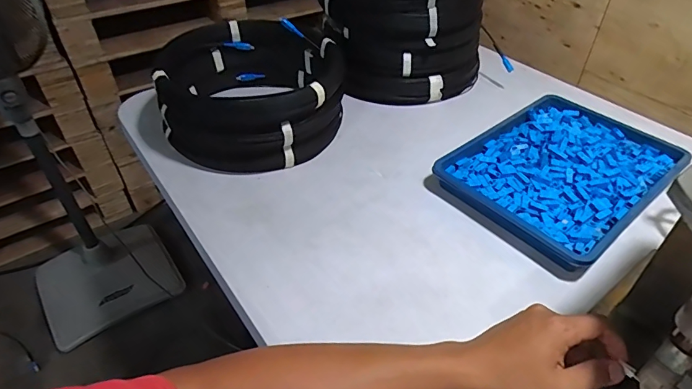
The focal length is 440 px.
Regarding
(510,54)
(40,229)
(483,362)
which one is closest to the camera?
(483,362)

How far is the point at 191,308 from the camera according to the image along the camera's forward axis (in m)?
1.388

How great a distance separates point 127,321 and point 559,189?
122.2cm

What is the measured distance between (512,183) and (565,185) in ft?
0.242

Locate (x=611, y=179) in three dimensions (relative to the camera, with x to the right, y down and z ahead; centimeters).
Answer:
(37.1, -2.1, 60.5)

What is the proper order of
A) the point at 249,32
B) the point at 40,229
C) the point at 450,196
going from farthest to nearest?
the point at 40,229, the point at 249,32, the point at 450,196

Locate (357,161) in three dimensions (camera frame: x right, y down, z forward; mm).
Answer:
(19, -51, 689)

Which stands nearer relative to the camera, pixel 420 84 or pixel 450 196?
pixel 450 196

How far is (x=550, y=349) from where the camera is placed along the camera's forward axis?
1.188 ft

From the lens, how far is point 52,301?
1277 mm

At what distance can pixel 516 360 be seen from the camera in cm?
36.4

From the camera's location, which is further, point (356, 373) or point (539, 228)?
point (539, 228)

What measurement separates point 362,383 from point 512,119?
513mm

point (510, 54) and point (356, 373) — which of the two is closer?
point (356, 373)

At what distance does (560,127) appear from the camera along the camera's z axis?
0.691 metres

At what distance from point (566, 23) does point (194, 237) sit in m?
0.861

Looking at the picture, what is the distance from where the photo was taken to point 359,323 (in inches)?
18.80

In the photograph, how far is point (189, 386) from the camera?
1.136 ft

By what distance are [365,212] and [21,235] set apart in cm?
132.1

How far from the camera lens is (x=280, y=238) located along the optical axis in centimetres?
56.5

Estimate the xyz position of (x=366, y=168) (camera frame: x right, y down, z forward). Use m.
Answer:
(0.032, -0.040, 0.680)

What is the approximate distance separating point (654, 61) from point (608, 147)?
30.7 centimetres

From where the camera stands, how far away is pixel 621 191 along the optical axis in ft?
1.915
